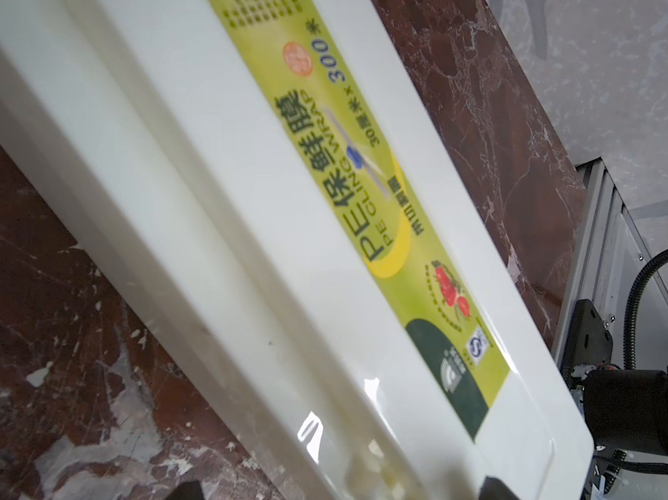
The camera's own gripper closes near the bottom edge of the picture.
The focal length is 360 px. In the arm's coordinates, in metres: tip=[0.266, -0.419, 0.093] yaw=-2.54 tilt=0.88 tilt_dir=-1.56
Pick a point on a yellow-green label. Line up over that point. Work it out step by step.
Yellow-green label: at (268, 13)
Where the gripper would land: (338, 497)
Error right in the image ≈ -0.033 m
Error up in the image ≈ 0.109 m
Image right, in the arm's axes = (cos(yaw), sin(yaw)) = (cos(-2.54), sin(-2.54)) = (-0.824, -0.566)
Image up, in the arm's axes = (-sin(yaw), cos(yaw)) = (0.566, -0.824)
Move = error right × image right + error up × image up = -0.033 × (-0.824, -0.566) + 0.109 × (0.566, -0.824) = (0.089, -0.071) m
Target = tip + move = (0.266, -0.419) + (0.089, -0.071) = (0.355, -0.490) m
Distance to move = √(0.089² + (-0.071)²) = 0.114 m
Lined up to begin with (within 0.02 m)? 0.114 ≥ 0.02, so no
